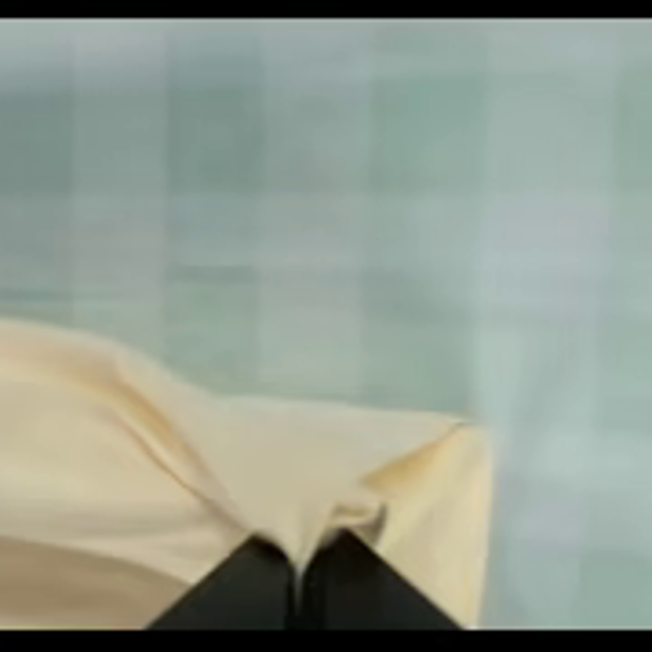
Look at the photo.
Verify: pixel (132, 216) has smaller depth from the camera than pixel (580, 417).

No.

I need the actual distance from pixel (519, 187) to pixel (173, 275), not the on-screen one. I need it in inches.

As the crow flies, pixel (519, 187) to pixel (173, 275) is 5.4 inches.

Estimate the distance from the camera to pixel (519, 187). I need it in inches.

From the lens, pixel (519, 187) is about 11.4 inches away.

Tell me the distance from the camera to pixel (642, 417). I need it in inches.

The camera sees pixel (642, 417) at a depth of 11.1 inches.

Tell me how far into the scene pixel (242, 355) sits, measured from the camera. I need it in inches.

Looking through the camera, pixel (242, 355) is about 12.8 inches away.

What's the camera's distance to pixel (537, 431) in inches?

As far as I can tell, pixel (537, 431) is 11.6 inches from the camera.

